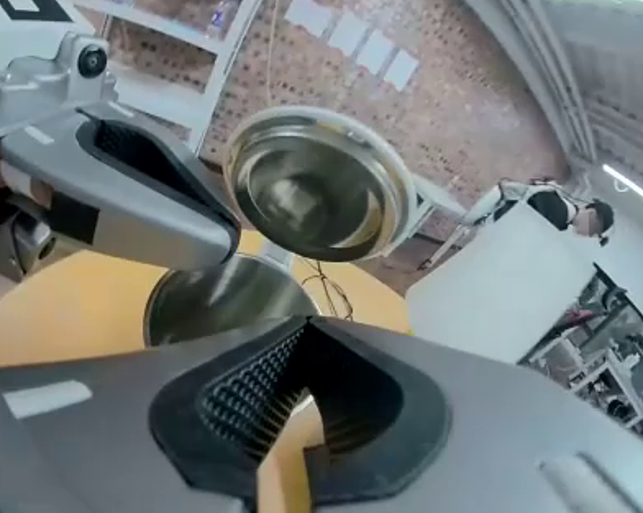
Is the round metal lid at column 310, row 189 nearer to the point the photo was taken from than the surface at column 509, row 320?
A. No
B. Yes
B
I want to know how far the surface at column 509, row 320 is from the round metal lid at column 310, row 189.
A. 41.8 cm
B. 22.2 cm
B
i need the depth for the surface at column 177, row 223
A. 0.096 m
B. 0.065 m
A
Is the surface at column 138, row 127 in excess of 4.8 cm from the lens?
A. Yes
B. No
A
